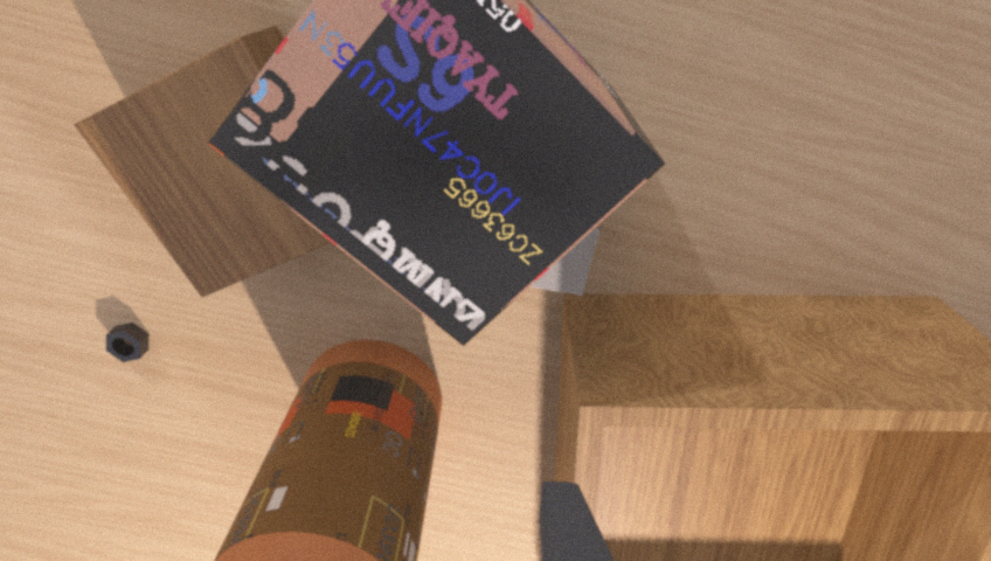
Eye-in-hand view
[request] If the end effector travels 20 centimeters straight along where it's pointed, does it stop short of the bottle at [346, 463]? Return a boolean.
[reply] false
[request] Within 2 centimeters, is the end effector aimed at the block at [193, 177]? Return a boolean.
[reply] false
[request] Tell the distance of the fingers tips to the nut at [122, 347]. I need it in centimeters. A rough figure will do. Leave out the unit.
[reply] 18
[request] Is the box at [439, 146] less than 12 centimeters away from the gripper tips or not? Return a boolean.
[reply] true
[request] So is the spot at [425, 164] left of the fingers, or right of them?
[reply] right
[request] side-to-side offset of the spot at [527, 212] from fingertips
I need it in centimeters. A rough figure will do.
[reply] 4 to the right
